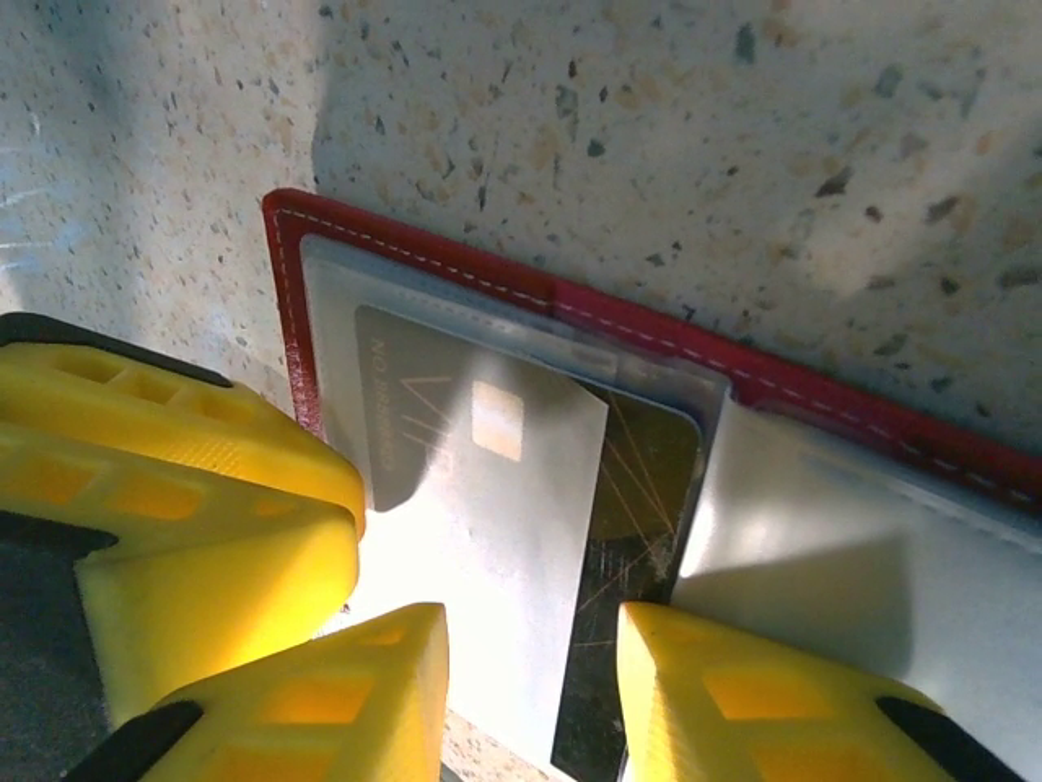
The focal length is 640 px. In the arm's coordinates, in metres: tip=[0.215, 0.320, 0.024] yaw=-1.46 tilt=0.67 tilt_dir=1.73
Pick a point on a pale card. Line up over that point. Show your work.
Pale card: at (489, 505)
Spot straight below the gripper: (567, 598)
Gap right in the image ≈ -0.016 m
Gap up in the image ≈ 0.012 m
Image right, in the arm's axes = (cos(yaw), sin(yaw)) = (cos(-1.46), sin(-1.46)) = (0.111, -0.994)
Image up, in the arm's axes = (-sin(yaw), cos(yaw)) = (0.994, 0.111)
Move = gap right × image right + gap up × image up = -0.016 × (0.111, -0.994) + 0.012 × (0.994, 0.111) = (0.010, 0.017) m
Target = tip + move = (0.215, 0.320) + (0.010, 0.017) = (0.225, 0.337) m
Distance to move = √(0.010² + 0.017²) = 0.01972 m
Lined up before the move (within 0.02 m)? 0.01972 < 0.02, so yes
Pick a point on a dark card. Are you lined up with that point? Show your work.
Dark card: at (639, 474)
Spot straight below the gripper: (567, 598)
Gap right in the image ≈ 0.010 m
Gap up in the image ≈ 0.028 m
Image right, in the arm's axes = (cos(yaw), sin(yaw)) = (cos(-1.46), sin(-1.46)) = (0.111, -0.994)
Image up, in the arm's axes = (-sin(yaw), cos(yaw)) = (0.994, 0.111)
Move = gap right × image right + gap up × image up = 0.010 × (0.111, -0.994) + 0.028 × (0.994, 0.111) = (0.029, -0.007) m
Target = tip + move = (0.215, 0.320) + (0.029, -0.007) = (0.244, 0.313) m
Distance to move = √(0.029² + (-0.007)²) = 0.030 m
Lined up (within 0.02 m)? 0.030 ≥ 0.02, so no
